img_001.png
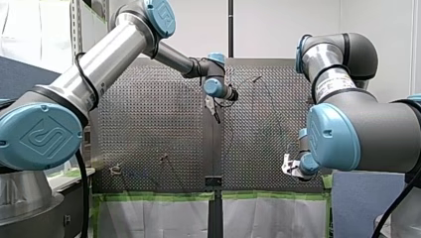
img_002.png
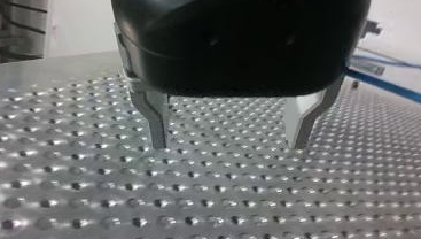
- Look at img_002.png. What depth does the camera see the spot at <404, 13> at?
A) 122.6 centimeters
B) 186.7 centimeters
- A)
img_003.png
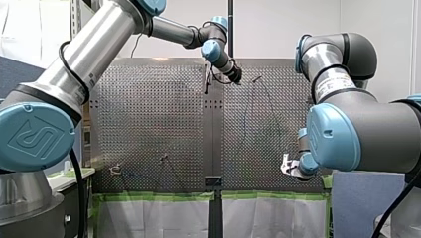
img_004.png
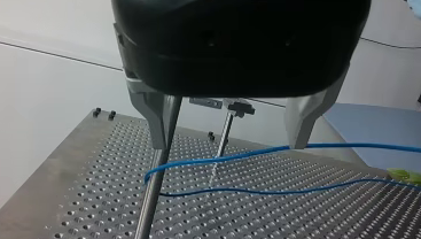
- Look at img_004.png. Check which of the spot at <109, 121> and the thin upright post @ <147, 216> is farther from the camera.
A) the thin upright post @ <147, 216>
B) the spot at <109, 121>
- B)
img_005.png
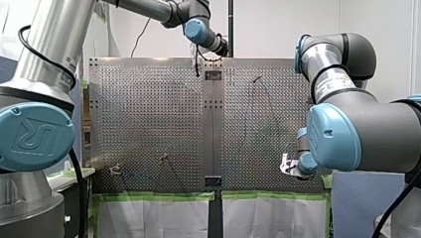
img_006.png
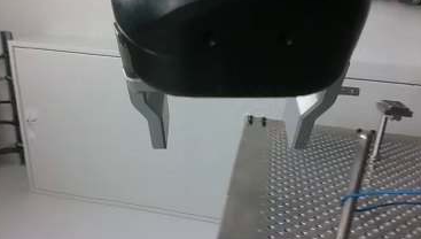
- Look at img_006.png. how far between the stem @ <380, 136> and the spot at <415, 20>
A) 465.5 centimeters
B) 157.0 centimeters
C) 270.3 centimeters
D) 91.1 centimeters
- D)
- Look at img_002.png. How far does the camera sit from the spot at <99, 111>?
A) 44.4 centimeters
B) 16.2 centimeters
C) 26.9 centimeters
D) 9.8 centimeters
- C)
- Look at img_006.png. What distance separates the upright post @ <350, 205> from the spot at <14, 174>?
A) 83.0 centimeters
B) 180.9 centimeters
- B)
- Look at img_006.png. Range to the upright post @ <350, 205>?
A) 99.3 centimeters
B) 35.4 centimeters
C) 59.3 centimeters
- B)
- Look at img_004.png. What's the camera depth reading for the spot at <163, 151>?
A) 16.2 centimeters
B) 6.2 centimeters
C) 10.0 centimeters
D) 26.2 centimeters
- D)
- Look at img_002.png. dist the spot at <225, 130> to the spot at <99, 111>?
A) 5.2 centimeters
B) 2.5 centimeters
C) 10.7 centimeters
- C)
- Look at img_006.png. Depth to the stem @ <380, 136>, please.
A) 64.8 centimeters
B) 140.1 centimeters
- A)
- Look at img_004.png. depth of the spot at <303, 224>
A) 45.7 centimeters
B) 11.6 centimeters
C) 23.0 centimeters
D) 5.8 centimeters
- A)
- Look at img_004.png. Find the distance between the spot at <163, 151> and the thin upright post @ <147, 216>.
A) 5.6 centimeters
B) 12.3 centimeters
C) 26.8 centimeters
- A)
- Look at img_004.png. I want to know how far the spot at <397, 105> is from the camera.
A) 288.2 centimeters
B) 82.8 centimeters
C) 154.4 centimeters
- C)
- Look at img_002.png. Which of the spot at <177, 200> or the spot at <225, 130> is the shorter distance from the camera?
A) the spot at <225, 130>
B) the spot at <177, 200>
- B)
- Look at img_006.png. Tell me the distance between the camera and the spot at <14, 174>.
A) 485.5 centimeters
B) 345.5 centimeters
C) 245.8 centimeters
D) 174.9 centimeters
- D)
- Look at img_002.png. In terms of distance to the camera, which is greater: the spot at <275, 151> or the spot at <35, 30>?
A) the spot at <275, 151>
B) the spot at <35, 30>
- B)
